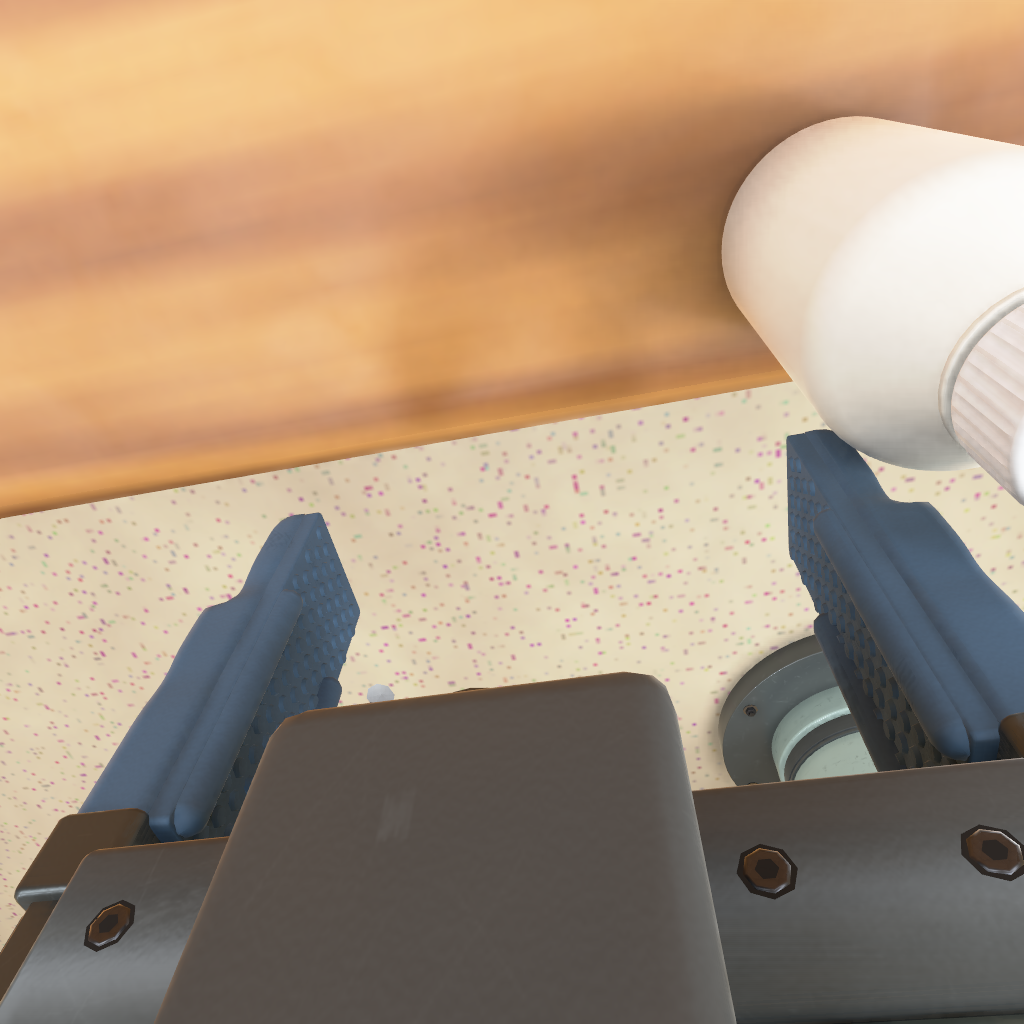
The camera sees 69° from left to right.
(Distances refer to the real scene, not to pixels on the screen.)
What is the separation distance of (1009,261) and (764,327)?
51 millimetres

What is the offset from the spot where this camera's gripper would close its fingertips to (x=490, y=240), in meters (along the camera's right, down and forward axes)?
(-0.014, -0.070, 0.022)

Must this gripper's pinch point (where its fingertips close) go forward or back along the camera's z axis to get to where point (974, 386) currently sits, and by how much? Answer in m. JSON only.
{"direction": "back", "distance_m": 0.066}

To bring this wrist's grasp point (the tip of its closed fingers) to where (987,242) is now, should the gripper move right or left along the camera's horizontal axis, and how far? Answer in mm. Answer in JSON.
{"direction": "right", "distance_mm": 53}

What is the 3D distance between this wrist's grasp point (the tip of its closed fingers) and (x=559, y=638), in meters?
1.220

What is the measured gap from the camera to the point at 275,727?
0.409 feet

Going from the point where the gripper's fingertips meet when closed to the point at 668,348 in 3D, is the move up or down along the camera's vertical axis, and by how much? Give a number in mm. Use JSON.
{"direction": "up", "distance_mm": 46}

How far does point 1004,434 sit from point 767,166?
97 mm

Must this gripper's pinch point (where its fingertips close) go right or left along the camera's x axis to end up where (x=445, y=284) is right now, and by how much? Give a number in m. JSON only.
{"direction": "left", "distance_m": 0.026}

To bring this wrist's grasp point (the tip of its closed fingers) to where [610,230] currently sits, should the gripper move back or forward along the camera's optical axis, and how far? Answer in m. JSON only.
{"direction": "forward", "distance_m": 0.020}

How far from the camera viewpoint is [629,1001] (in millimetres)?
36

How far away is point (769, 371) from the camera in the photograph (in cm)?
19.7

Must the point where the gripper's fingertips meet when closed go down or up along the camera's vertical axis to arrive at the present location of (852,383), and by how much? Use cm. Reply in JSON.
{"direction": "up", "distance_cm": 2.3}

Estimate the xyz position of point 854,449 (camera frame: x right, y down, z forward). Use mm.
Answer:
(62, -11, 135)

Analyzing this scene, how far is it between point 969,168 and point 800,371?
0.035m

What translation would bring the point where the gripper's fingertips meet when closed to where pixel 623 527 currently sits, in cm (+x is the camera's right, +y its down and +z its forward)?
(17.4, 2.2, 106.7)

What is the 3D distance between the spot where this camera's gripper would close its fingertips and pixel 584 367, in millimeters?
58

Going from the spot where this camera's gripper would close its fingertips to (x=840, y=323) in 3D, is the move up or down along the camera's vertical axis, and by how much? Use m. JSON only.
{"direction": "up", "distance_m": 0.032}

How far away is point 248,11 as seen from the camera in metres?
0.158

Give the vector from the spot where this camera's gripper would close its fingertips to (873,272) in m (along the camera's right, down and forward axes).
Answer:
(0.042, -0.038, -0.052)
